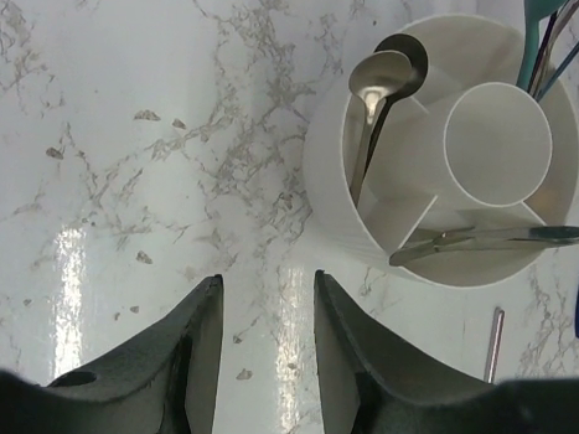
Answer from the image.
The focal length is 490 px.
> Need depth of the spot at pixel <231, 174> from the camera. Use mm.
327
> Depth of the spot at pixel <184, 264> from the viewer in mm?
319
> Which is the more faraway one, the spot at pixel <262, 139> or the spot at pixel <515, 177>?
spot at pixel <262, 139>
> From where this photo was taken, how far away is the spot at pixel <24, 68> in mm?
294
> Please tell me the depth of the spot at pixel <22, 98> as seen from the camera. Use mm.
294
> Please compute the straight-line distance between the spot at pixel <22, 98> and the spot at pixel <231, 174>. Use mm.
137
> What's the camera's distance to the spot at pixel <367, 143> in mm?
268
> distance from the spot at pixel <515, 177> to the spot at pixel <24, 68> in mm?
295
